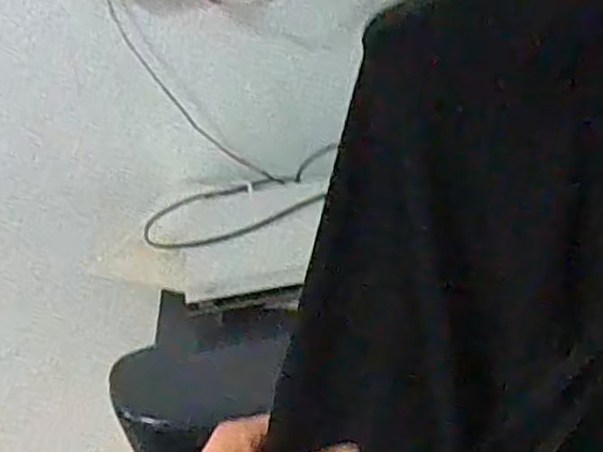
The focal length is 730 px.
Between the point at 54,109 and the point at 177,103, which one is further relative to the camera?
the point at 177,103

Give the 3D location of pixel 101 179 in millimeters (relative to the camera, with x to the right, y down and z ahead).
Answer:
(-276, -64, 1015)

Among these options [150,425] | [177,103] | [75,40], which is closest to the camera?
[150,425]

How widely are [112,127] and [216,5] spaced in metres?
0.219

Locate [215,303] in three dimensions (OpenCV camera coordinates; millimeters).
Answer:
(-96, 87, 817)

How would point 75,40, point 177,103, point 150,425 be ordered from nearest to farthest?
1. point 150,425
2. point 75,40
3. point 177,103

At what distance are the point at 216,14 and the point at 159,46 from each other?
0.296 ft

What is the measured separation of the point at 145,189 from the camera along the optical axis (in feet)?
3.474

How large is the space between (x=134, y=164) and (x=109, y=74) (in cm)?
13.1

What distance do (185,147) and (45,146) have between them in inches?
8.30

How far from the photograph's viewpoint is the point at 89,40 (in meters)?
0.936

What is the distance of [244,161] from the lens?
1082mm

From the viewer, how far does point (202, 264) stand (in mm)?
855

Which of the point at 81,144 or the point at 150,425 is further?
the point at 81,144

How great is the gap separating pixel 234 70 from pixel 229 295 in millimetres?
336

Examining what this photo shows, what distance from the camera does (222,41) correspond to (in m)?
0.968

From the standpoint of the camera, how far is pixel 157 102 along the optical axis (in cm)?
103.2

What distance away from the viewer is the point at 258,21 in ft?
3.138

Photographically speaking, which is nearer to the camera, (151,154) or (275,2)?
(275,2)

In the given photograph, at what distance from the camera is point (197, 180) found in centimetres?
109.8

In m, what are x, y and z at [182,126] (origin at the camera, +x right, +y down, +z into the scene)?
(-0.171, -0.142, 1.063)

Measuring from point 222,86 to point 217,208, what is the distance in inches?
6.53

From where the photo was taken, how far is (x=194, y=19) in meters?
0.946
